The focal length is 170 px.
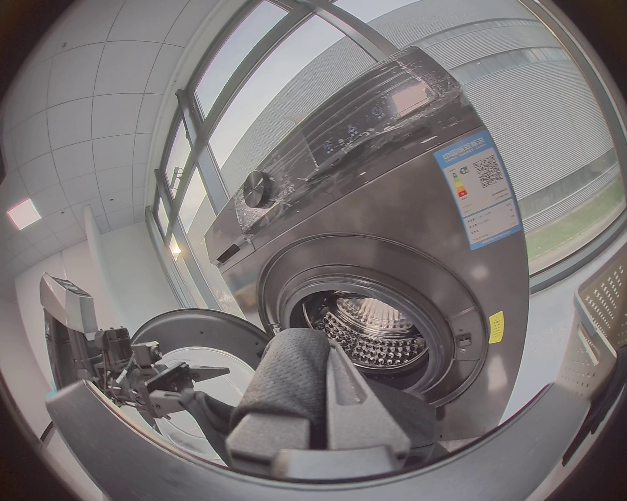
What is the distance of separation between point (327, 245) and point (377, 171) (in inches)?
4.57

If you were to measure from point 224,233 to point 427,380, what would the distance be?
50.2 cm

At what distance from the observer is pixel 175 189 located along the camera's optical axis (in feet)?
6.31

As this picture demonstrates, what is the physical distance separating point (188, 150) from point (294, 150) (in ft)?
6.98

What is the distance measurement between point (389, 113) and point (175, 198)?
114.61 inches

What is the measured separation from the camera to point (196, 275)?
2.20 m

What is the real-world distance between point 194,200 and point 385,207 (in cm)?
221.4

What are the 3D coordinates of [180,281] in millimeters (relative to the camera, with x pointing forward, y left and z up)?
(2904, 2742, -662)

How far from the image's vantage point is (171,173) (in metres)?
1.90

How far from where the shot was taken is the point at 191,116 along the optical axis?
4.106ft

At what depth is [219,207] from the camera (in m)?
1.28

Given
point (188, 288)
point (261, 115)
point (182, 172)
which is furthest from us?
point (188, 288)

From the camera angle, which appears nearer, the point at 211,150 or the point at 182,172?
the point at 211,150

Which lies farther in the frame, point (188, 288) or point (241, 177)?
point (188, 288)

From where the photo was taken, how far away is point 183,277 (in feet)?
9.34

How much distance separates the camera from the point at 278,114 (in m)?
0.88

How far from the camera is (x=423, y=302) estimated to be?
19.7 centimetres

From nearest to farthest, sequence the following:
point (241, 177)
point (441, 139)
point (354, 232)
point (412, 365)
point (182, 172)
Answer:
1. point (441, 139)
2. point (354, 232)
3. point (412, 365)
4. point (241, 177)
5. point (182, 172)

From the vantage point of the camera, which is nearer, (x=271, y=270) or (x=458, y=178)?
(x=458, y=178)

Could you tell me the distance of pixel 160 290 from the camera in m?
2.69

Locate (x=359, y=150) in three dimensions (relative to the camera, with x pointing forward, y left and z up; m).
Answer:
(0.164, -0.049, 0.107)

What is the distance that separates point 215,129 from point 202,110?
0.40m

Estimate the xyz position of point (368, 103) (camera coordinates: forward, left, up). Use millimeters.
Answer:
(144, -59, 160)
